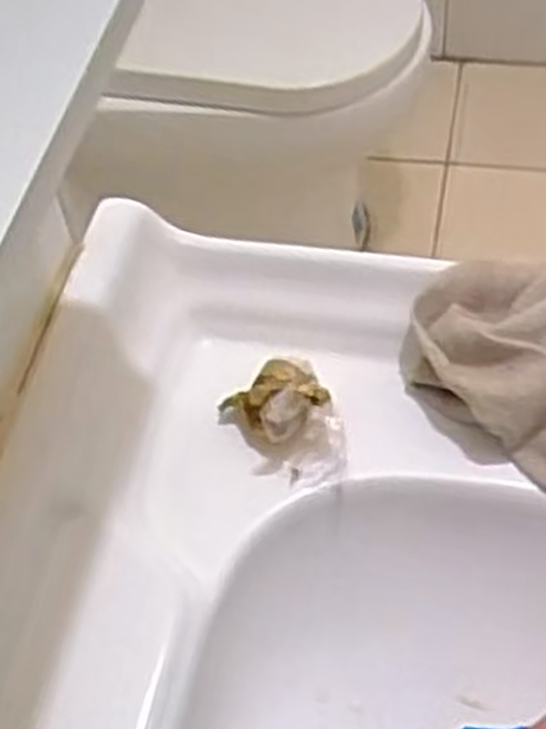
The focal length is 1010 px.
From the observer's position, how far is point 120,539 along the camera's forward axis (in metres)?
0.58

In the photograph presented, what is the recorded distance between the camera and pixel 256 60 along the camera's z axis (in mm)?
1515

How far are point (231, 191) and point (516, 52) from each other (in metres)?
0.85

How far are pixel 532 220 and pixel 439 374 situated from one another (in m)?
1.46

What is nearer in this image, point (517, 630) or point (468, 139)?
point (517, 630)

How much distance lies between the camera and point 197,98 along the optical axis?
4.567ft

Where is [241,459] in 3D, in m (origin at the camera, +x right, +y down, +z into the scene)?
(-0.020, 0.060, 0.629)

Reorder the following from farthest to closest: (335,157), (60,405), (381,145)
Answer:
(381,145)
(335,157)
(60,405)

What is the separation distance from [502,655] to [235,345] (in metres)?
0.26

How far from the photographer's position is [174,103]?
4.612ft

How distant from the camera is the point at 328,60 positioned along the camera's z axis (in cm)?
153.4

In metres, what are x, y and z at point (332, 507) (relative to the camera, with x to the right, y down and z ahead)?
(0.036, 0.087, 0.610)

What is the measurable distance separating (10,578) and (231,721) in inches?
6.73

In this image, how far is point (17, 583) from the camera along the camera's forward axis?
53.9 centimetres

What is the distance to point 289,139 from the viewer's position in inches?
57.45

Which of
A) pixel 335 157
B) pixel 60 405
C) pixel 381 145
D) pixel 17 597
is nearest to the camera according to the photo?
pixel 17 597

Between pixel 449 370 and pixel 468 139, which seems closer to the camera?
pixel 449 370

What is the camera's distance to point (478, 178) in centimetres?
193.8

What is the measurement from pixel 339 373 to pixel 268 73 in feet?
3.25

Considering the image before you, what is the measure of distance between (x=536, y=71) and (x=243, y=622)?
5.742 ft

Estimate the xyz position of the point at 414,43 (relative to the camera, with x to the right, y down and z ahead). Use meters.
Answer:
(0.197, -0.443, 1.431)

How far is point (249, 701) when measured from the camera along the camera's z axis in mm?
614

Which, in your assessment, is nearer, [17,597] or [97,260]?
[17,597]
